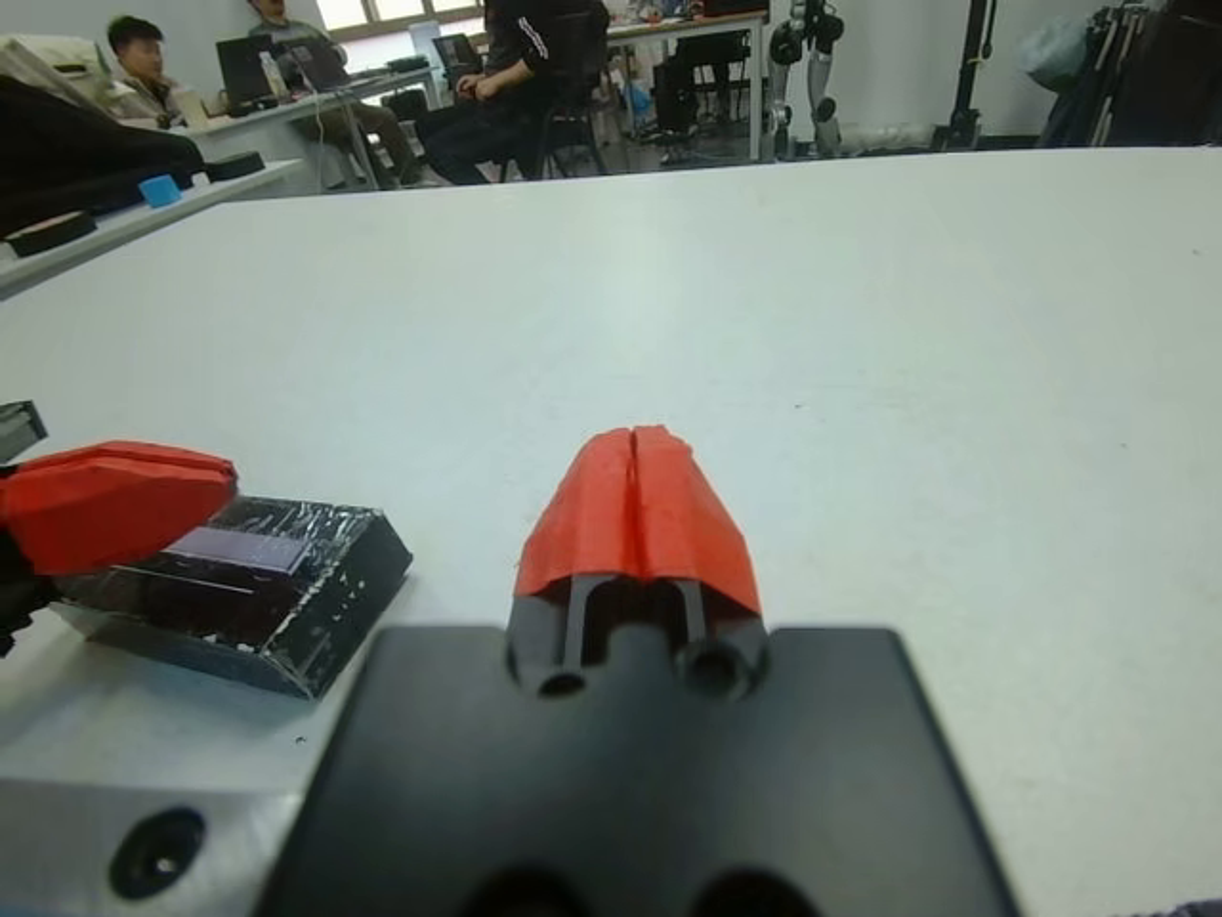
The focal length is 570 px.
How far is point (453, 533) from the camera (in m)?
0.213
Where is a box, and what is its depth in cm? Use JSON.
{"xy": [264, 600], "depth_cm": 16.5}
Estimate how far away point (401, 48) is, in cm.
338.2
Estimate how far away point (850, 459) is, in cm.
21.4
